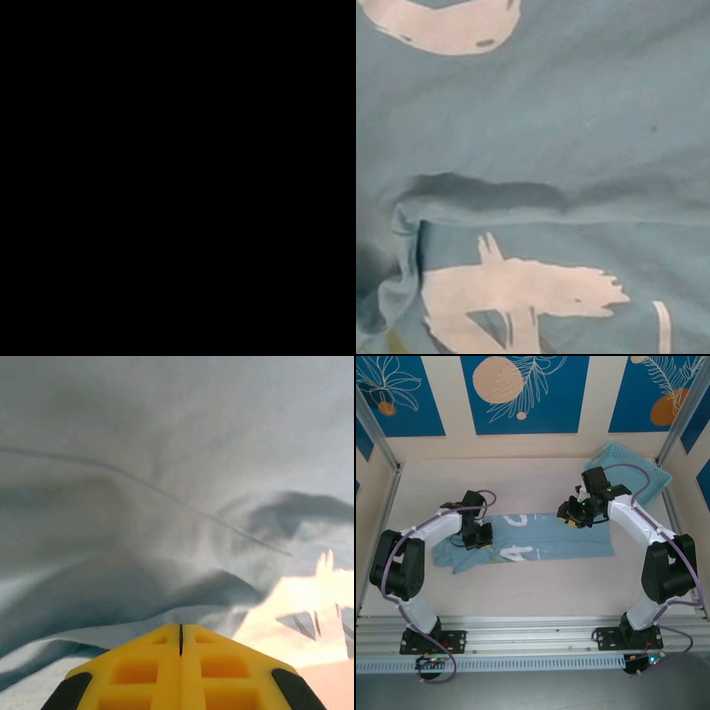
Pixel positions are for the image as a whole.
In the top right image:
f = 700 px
the spot at pixel x=388, y=57 observed depth (millimeters) = 317
the spot at pixel x=397, y=280 observed depth (millimeters) = 349
the spot at pixel x=420, y=59 observed depth (millimeters) = 302
the spot at pixel x=707, y=56 observed depth (millimeters) = 212
